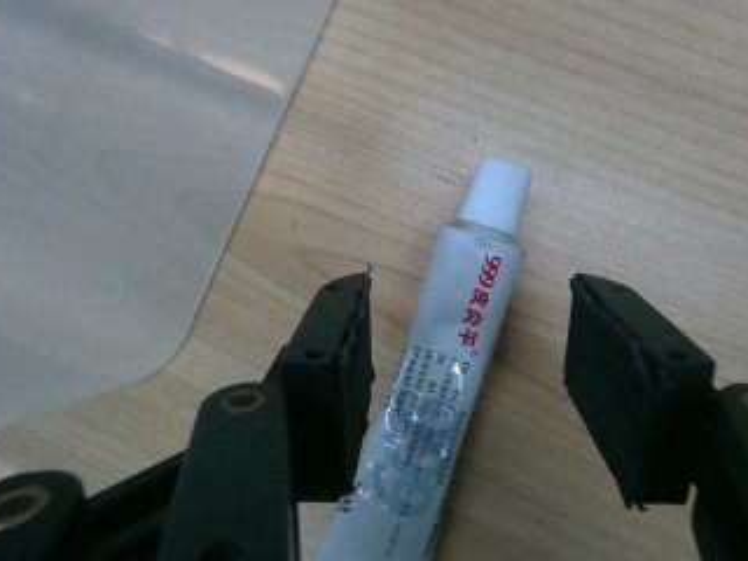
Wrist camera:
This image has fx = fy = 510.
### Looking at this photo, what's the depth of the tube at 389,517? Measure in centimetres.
11.9 centimetres.

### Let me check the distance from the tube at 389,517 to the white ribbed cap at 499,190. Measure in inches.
3.2 inches.

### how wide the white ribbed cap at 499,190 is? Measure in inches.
0.5 inches.

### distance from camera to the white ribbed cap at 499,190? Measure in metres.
0.124 metres.

